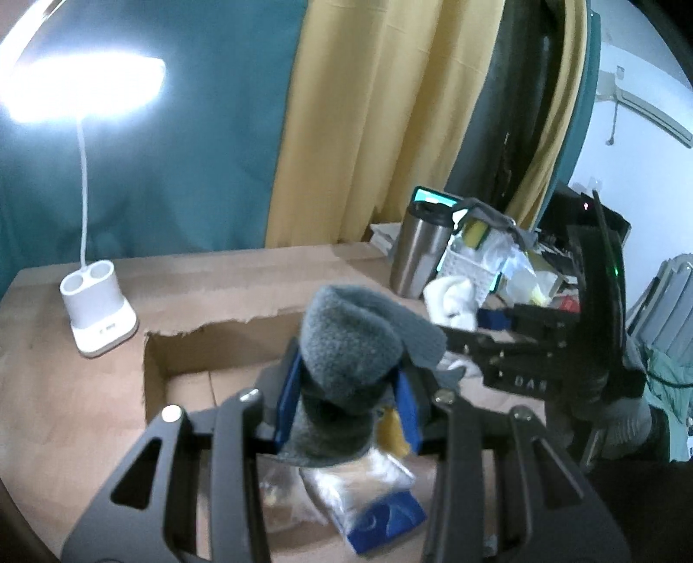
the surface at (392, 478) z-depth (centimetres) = 17.3
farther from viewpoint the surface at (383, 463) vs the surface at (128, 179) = surface at (128, 179)
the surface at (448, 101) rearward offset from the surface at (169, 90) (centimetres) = 21.3
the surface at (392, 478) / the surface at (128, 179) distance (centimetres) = 52.2
